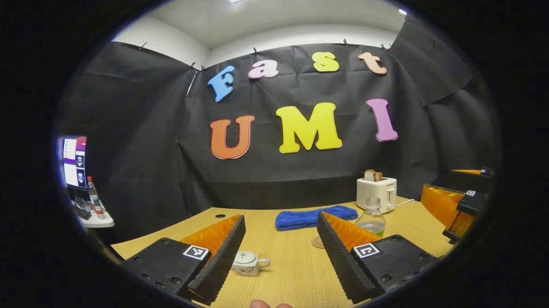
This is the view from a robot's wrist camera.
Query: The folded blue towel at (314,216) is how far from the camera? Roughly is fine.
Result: 19 inches.
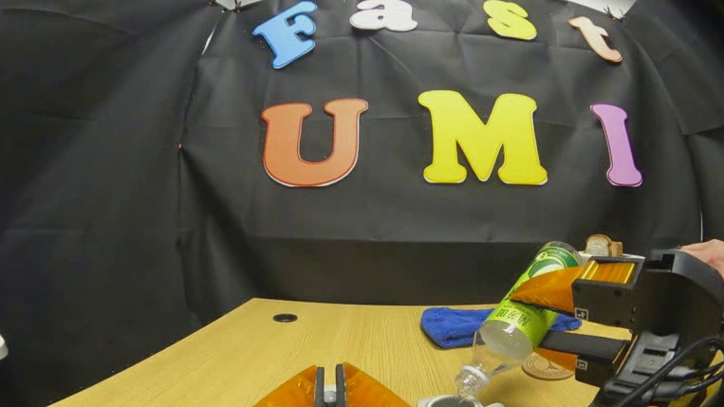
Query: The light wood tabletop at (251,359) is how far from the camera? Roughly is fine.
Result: 15 inches.
